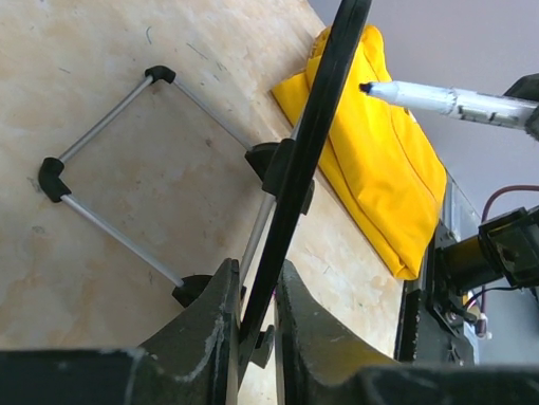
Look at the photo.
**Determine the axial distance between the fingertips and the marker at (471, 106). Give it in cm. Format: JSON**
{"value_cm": 4.3}

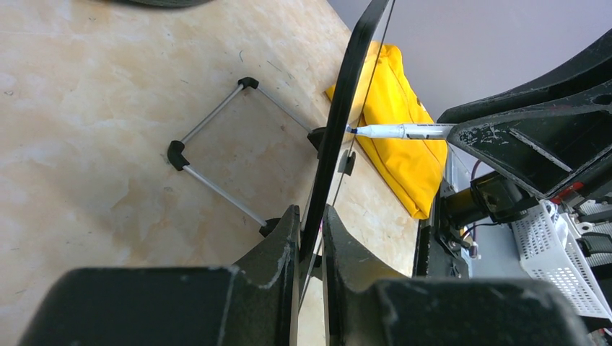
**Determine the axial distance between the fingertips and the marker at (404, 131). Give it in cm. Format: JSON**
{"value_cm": 6.1}

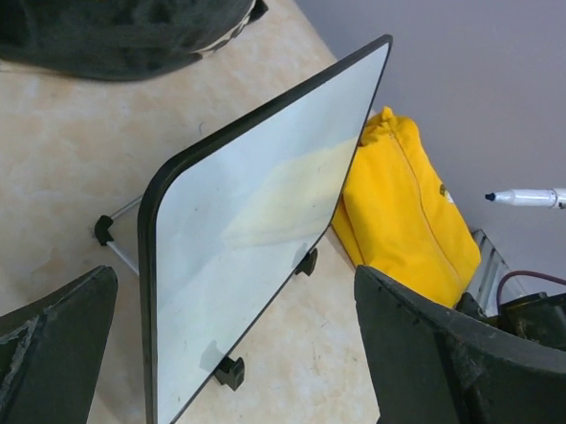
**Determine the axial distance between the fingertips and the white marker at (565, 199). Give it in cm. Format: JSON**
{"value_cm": 5.1}

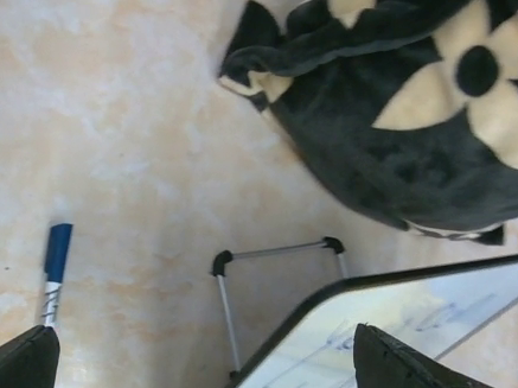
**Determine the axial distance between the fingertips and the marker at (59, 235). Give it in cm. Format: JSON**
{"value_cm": 16.2}

